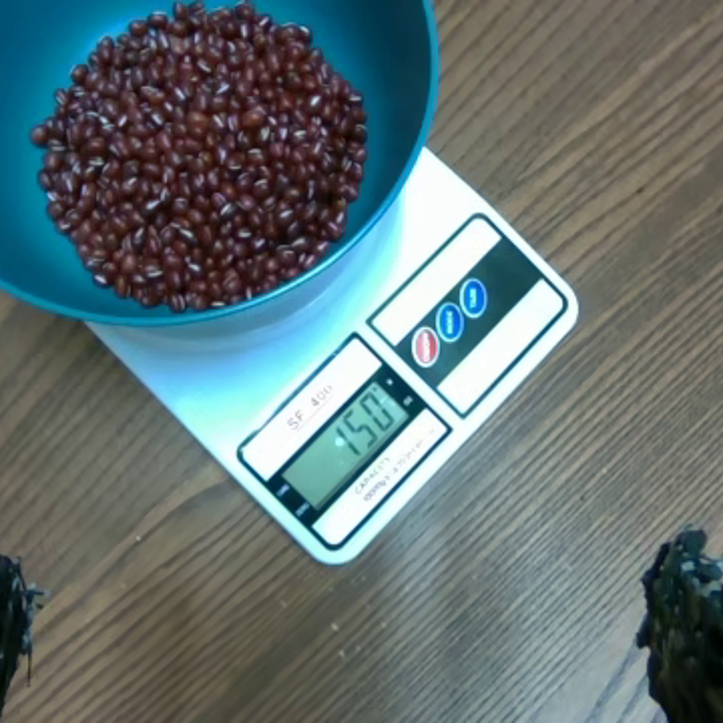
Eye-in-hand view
grip width for the display @ (356, 432): 2.1 cm
the display @ (356, 432) tip-to-tip length: 5.1 cm
estimated depth of the white scale @ (330, 388): 25.8 cm
